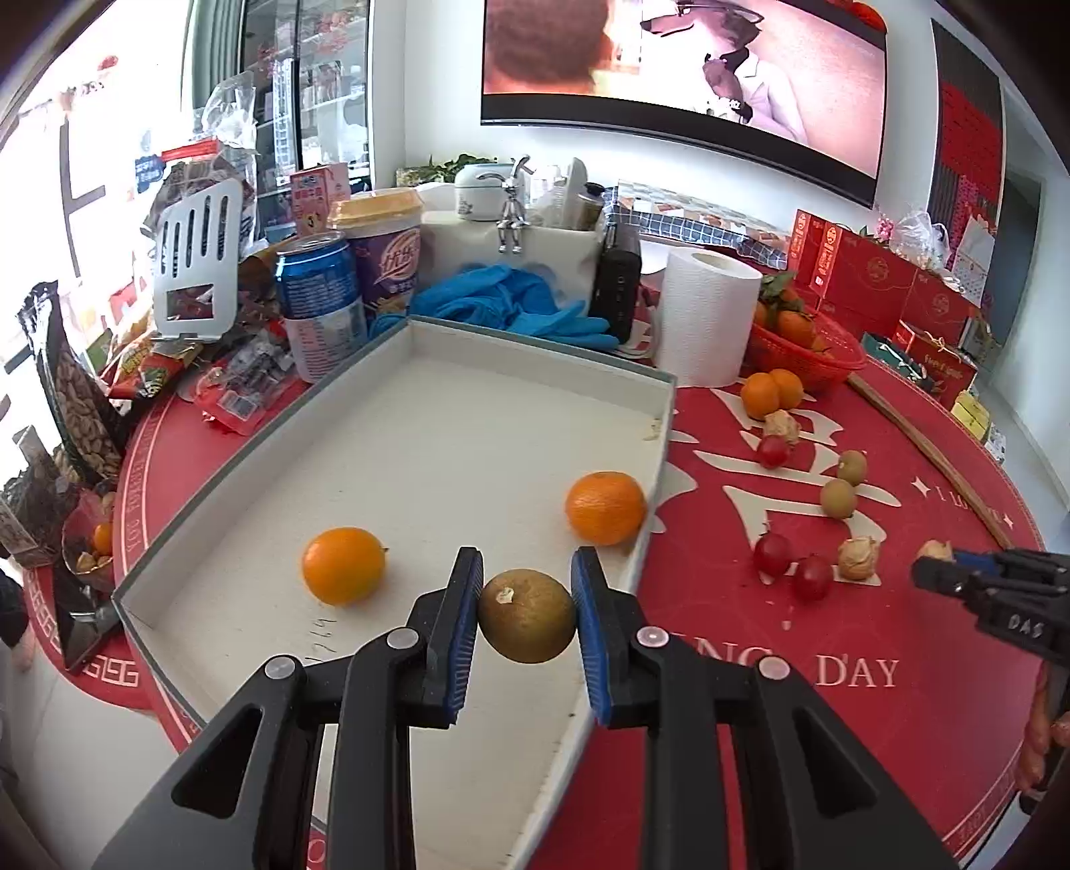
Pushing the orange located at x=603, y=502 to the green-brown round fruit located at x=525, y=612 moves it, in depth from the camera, closer
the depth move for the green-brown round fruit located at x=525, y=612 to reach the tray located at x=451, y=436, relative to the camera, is farther
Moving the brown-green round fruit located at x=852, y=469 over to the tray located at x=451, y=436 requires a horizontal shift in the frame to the left.
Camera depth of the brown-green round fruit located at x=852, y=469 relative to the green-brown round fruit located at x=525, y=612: farther.
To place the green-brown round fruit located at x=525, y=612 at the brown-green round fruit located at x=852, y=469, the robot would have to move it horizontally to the right in the image.
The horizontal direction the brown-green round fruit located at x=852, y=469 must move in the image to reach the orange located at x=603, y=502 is left.
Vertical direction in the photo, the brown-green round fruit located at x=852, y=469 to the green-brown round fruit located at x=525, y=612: down.
